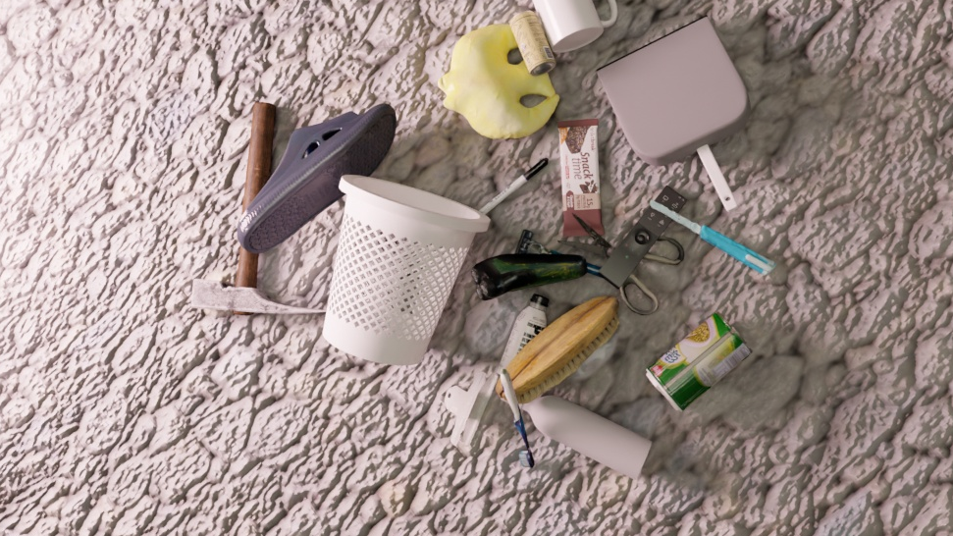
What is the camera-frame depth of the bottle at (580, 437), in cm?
114.6
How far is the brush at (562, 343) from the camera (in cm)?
114.2
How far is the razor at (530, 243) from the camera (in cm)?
118.9
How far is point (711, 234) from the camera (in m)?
1.149
